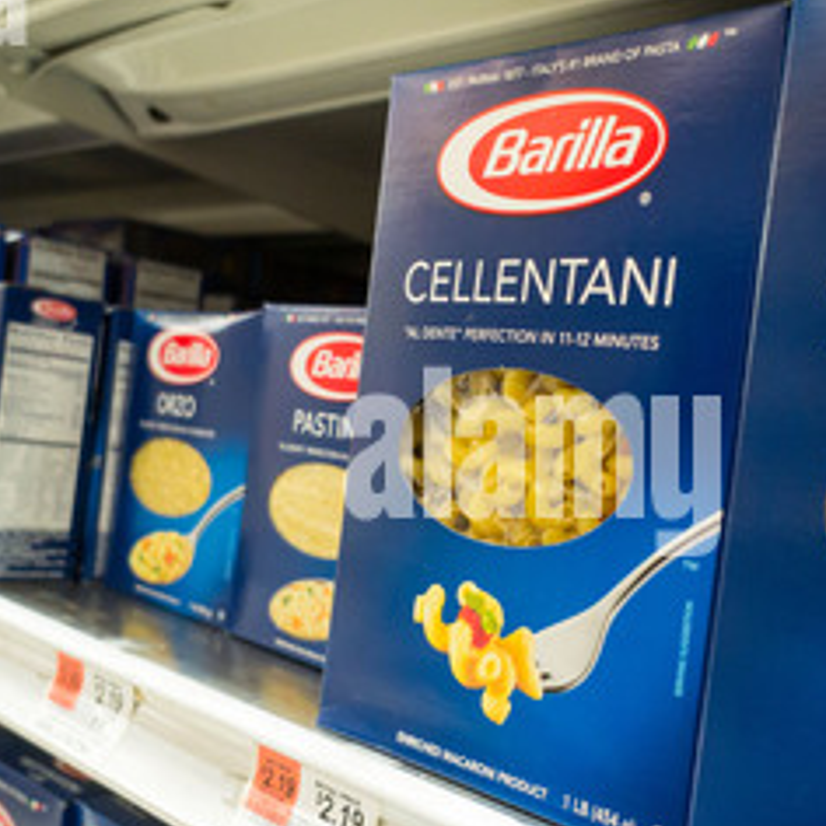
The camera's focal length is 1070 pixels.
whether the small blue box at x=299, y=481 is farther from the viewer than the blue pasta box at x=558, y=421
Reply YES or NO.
YES
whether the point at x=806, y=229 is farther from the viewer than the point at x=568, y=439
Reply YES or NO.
NO
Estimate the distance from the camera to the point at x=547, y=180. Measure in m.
Approx. 0.27 metres
